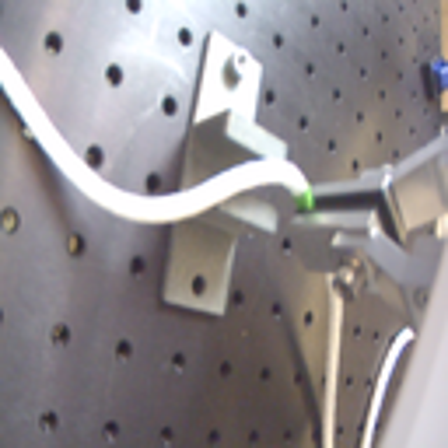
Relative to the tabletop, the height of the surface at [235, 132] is 2.8 cm.
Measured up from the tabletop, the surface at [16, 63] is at 0.0 cm.
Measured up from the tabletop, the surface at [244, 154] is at 2.1 cm.
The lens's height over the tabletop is 12.8 cm.
